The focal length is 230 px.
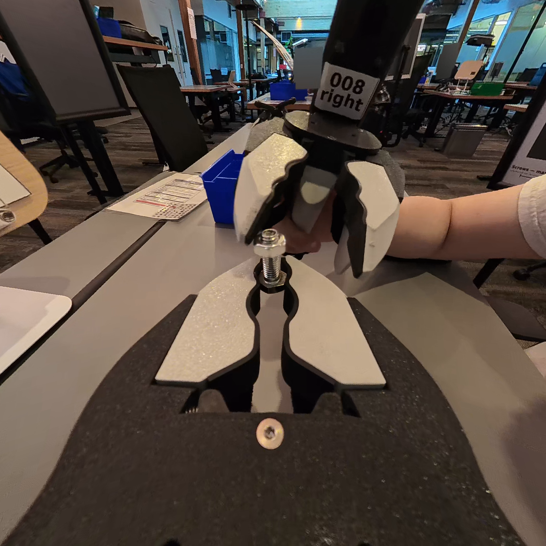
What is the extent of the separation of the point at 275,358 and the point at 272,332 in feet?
0.117

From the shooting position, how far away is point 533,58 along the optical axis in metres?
4.325

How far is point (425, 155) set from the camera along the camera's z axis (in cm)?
348.5

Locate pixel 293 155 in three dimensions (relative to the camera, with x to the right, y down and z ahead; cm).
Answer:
(1.2, -6.9, 13.4)

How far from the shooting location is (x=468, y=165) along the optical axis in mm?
3115

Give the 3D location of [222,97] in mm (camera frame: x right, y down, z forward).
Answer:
(-999, -3500, 4558)

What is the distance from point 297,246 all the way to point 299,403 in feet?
0.509

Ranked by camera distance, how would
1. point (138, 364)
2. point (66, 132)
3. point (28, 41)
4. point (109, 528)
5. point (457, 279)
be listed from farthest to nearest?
point (66, 132)
point (28, 41)
point (457, 279)
point (138, 364)
point (109, 528)

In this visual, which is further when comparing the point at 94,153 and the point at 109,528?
the point at 94,153

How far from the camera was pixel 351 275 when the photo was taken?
0.378m

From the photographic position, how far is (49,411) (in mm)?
221

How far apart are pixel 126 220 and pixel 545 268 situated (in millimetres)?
2354

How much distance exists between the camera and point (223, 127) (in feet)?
16.012

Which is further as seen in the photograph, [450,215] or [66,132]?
[66,132]

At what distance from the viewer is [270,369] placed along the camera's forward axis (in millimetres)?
256

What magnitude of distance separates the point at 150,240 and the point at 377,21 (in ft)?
1.462

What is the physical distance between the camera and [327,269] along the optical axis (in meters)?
0.389
